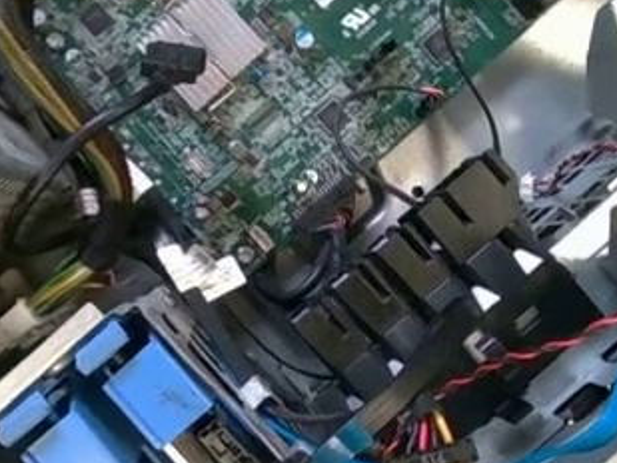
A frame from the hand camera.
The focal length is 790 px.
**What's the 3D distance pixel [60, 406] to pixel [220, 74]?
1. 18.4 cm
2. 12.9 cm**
1. 18.4 cm

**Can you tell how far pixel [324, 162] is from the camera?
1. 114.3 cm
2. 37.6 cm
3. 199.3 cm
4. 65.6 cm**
2. 37.6 cm

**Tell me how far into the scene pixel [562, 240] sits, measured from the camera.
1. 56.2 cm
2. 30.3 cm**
2. 30.3 cm

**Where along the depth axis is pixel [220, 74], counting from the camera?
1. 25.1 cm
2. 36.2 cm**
2. 36.2 cm

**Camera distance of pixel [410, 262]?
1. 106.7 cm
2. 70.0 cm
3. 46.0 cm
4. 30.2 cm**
4. 30.2 cm

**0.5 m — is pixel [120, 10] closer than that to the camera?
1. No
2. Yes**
2. Yes

